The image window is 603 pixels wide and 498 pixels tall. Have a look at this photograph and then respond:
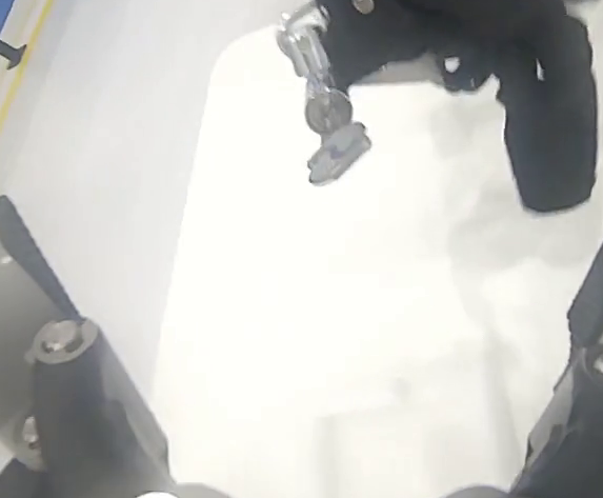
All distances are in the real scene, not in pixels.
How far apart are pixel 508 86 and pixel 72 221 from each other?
6.957 feet

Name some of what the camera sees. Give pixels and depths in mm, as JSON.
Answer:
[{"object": "key", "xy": [327, 116], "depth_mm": 183}, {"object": "black lock", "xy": [551, 101], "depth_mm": 213}]

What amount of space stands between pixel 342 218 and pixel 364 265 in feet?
0.19

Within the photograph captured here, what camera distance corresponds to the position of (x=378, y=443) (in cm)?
40.8

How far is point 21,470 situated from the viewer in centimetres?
8.8

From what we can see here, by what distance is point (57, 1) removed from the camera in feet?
9.80

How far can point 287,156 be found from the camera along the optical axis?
56.7cm

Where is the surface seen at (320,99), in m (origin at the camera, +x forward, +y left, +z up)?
(0.184, -0.007, 0.056)

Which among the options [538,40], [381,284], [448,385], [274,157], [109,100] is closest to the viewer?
[538,40]

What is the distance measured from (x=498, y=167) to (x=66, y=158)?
7.338 feet

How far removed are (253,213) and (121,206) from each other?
148.3cm

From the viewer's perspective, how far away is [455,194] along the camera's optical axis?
43.5 cm

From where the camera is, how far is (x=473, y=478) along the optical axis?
360 millimetres

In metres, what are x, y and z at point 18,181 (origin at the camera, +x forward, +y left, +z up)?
(2.471, 1.356, 0.323)

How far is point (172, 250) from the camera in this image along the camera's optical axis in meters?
1.67

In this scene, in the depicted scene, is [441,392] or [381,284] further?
[381,284]

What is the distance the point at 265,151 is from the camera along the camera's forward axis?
23.19 inches

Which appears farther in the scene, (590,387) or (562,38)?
(562,38)
